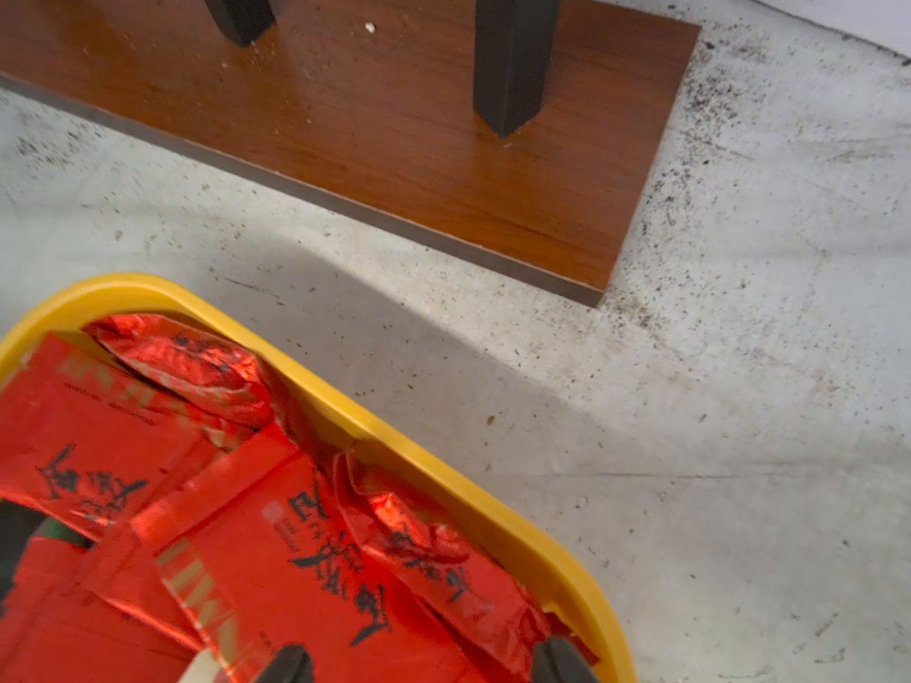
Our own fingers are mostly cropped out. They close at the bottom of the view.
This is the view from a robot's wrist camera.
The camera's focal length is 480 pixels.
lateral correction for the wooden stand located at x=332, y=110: left
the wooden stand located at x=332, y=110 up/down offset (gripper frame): 101 millimetres up
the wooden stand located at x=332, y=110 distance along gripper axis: 223 millimetres
